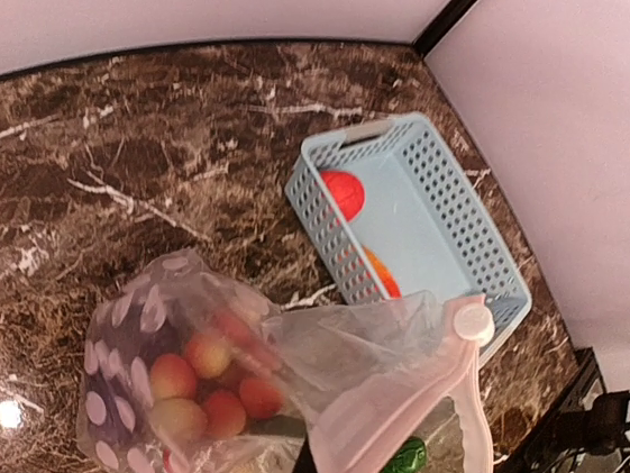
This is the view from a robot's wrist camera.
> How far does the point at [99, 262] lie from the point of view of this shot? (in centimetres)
33.2 centimetres
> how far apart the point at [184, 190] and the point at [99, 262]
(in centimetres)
12.0 centimetres
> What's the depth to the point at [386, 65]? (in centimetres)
63.8 centimetres
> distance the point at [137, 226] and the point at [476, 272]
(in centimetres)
42.5 centimetres
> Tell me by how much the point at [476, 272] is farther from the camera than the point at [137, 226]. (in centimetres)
13.2 centimetres
